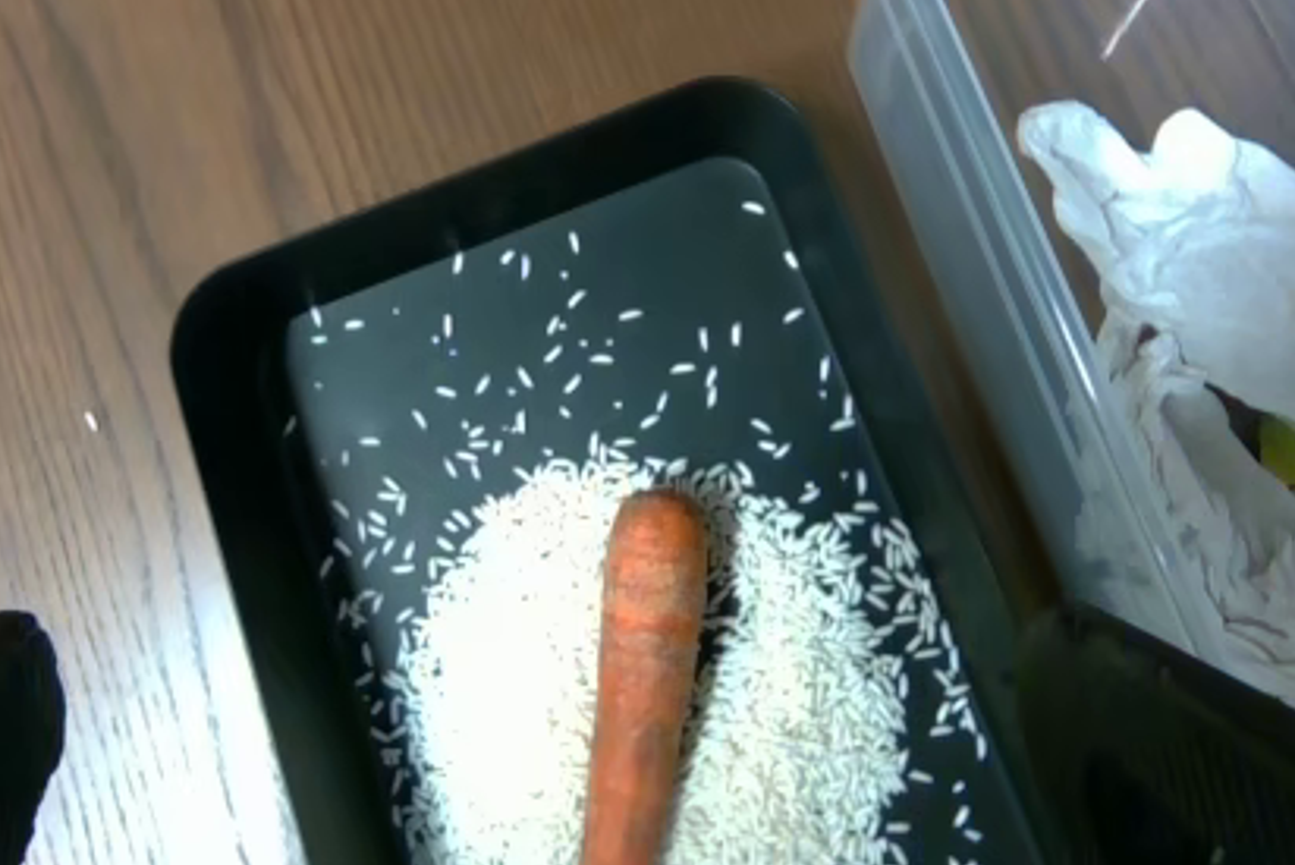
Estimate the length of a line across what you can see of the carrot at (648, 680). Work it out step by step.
Real size ≈ 2.5 cm
Edge pixels: (599, 677), (693, 684)
Apparent size = √((693 − 599)² + (684 − 677)²) = 94 px
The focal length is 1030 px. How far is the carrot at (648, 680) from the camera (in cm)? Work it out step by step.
Depth = focal length × real size / apparent size = 1030 × 2.5 / 94 = 27.4 cm
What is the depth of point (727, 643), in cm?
28.6
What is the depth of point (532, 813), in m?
0.289
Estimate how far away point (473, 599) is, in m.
0.300
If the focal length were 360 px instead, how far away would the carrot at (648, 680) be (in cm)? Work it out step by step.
Depth = focal length × real size / apparent size = 360 × 2.5 / 94 = 9.6 cm
